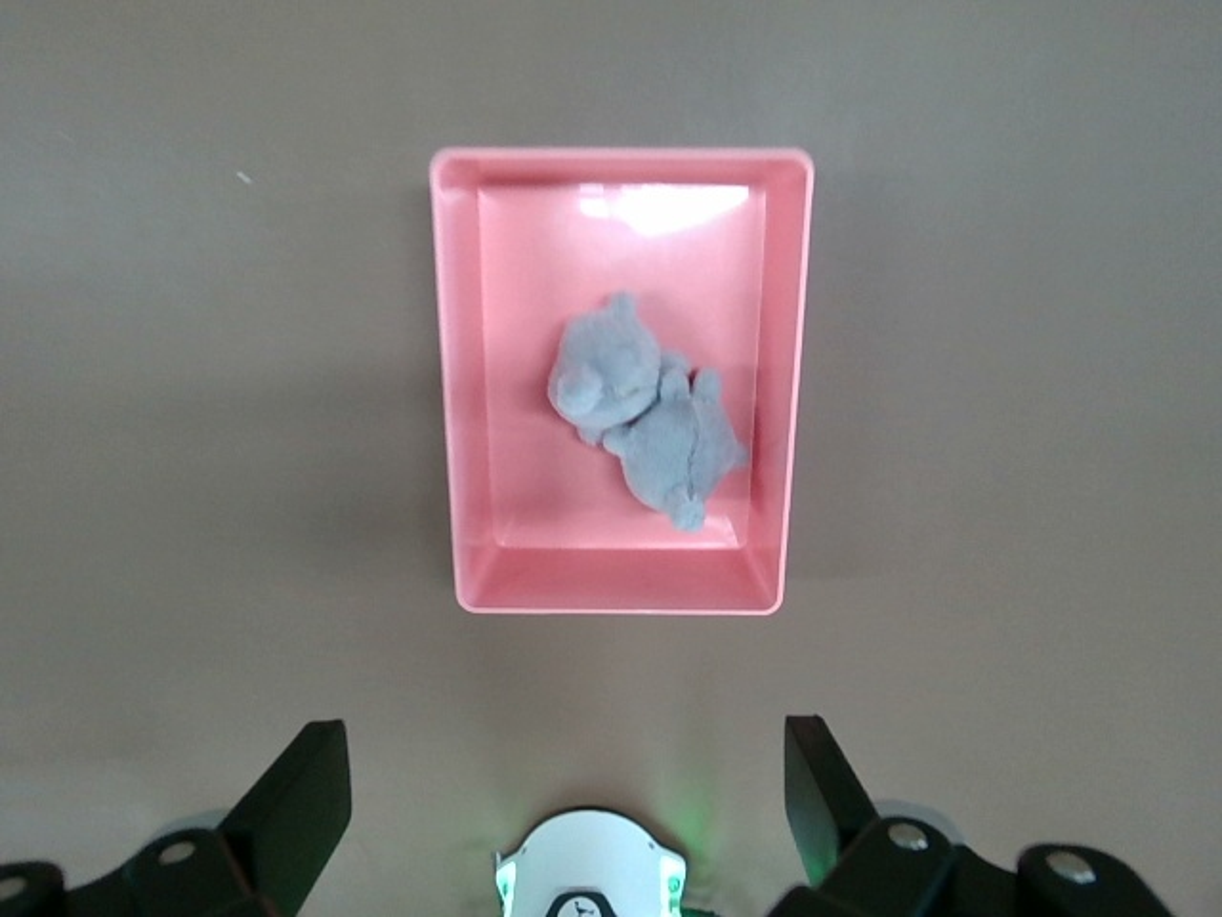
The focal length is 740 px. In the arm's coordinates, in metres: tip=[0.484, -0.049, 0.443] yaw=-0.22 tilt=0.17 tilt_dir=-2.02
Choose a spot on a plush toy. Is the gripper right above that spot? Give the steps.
Plush toy: pixel (636, 407)
Where the gripper would land: (615, 394)
Offset right in the picture: about 0.016 m
Offset up in the picture: about -0.013 m
Picture right, in the arm's axes = (cos(yaw), sin(yaw)) = (cos(-0.22), sin(-0.22)) = (0.976, -0.218)
Picture up, in the arm's axes = (-sin(yaw), cos(yaw)) = (0.218, 0.976)
Move = offset right * picture right + offset up * picture up = 0.016 * (0.976, -0.218) + (-0.013) * (0.218, 0.976) = (0.013, -0.016) m
Target = tip + move = (0.484, -0.049) + (0.013, -0.016) = (0.497, -0.065) m
Length of the move = sqrt(0.013^2 + (-0.016)^2) = 0.021 m
Lined up (within 0.02 m)? 0.021 >= 0.02, so no
